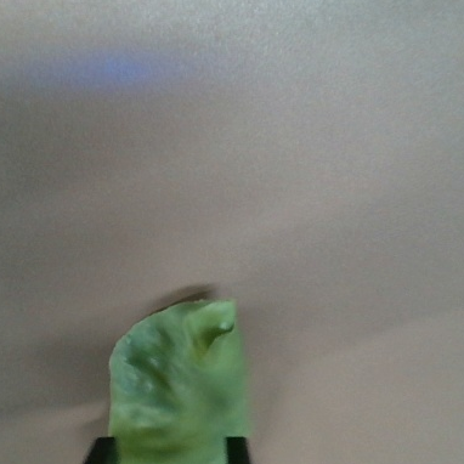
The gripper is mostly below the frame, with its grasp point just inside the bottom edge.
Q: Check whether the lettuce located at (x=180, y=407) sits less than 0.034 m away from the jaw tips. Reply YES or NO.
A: YES
